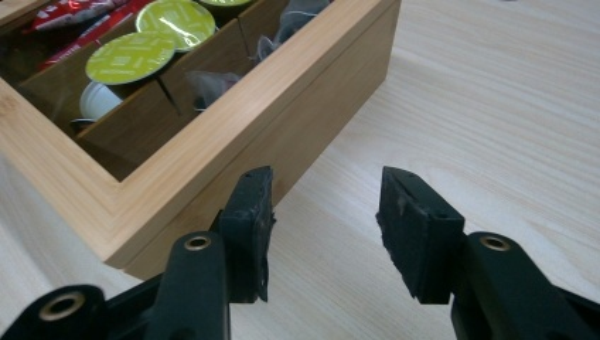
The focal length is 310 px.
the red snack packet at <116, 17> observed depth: 223 millimetres
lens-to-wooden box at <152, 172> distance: 129 millimetres
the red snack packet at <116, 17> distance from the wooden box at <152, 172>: 162 millimetres
